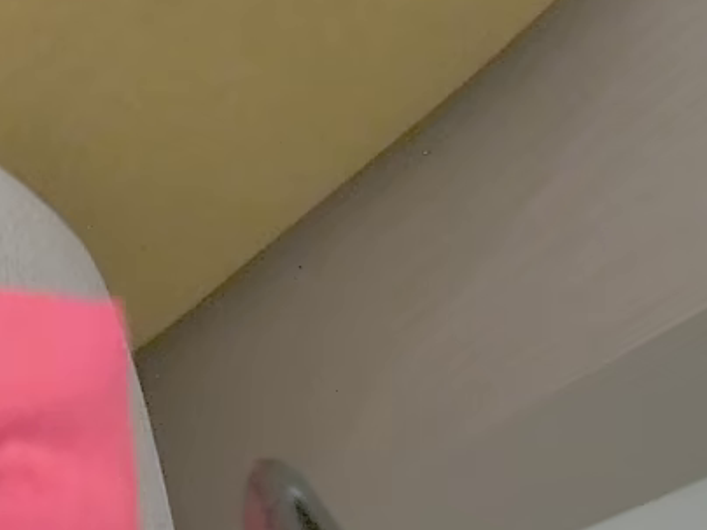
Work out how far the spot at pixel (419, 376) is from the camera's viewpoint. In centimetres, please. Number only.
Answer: 54.0
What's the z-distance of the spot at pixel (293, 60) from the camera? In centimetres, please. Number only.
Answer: 49.7
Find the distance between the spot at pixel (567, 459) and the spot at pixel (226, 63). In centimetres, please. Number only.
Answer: 29.5
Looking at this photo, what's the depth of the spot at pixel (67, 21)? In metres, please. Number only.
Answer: 0.430
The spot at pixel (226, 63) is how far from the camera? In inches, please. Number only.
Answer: 19.0
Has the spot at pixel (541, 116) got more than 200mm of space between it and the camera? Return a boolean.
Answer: True
